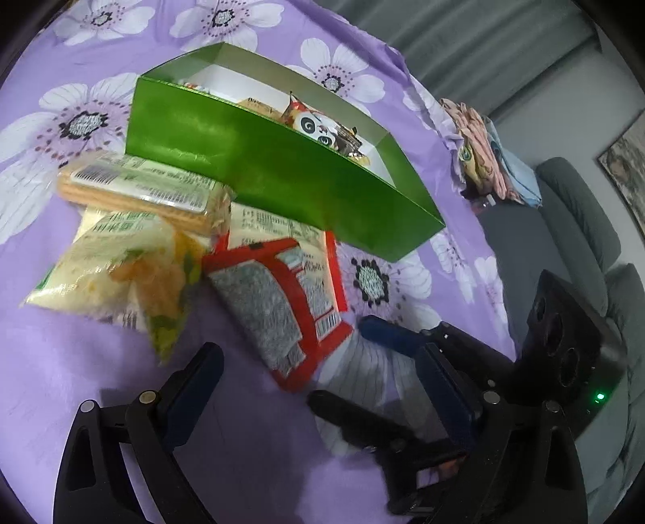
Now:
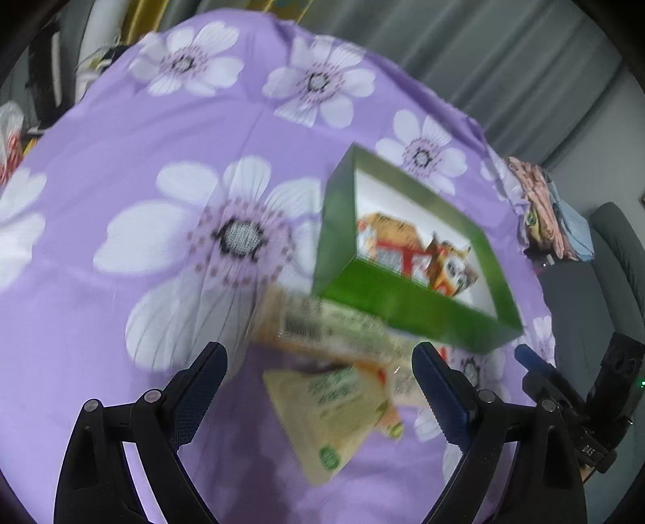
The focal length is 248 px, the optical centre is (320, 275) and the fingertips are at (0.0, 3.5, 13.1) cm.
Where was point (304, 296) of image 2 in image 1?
[118, 156]
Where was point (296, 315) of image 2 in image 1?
[95, 165]
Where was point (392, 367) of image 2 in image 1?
[212, 219]
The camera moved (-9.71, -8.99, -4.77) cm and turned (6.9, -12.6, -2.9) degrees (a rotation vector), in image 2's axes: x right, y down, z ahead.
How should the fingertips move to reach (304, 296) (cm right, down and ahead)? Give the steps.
Same point in image 1: (118, 156)
Lens distortion: too large to triangulate
Estimated depth ≈ 18.6 cm
Right of the camera = (x − centre x) × depth / focal length = (304 − 320) × 18.6 / 248 = -1.2 cm
Down from the camera = (y − centre y) × depth / focal length = (296 − 275) × 18.6 / 248 = 1.6 cm
From the fingertips = (right, down, depth) − fingertips = (-1.2, 1.6, 18.6) − (0.0, 3.5, 13.1) = (-1.2, -1.9, 5.5) cm
Between the fingers? no
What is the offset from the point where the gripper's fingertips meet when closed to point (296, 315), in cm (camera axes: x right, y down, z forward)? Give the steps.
Same point in image 1: (95, 165)
Lens distortion: too large to triangulate
Estimated depth ≈ 16.5 cm
Right of the camera = (x − centre x) × depth / focal length = (296 − 320) × 16.5 / 248 = -1.6 cm
Down from the camera = (y − centre y) × depth / focal length = (315 − 275) × 16.5 / 248 = 2.7 cm
From the fingertips = (right, down, depth) − fingertips = (-1.6, 2.7, 16.5) − (0.0, 3.5, 13.1) = (-1.6, -0.8, 3.4) cm
Between the fingers? no
